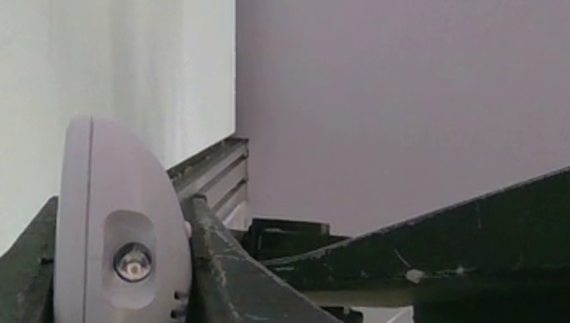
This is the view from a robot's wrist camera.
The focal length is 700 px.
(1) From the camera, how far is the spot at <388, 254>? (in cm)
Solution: approx. 17.5 cm
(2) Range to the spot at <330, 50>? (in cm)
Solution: approx. 79.7 cm
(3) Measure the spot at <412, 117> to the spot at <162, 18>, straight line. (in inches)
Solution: approx. 14.0 in
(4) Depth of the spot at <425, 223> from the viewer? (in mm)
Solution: approx. 172 mm
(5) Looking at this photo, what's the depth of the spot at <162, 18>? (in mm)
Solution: approx. 535 mm
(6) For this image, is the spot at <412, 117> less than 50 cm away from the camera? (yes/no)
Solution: no
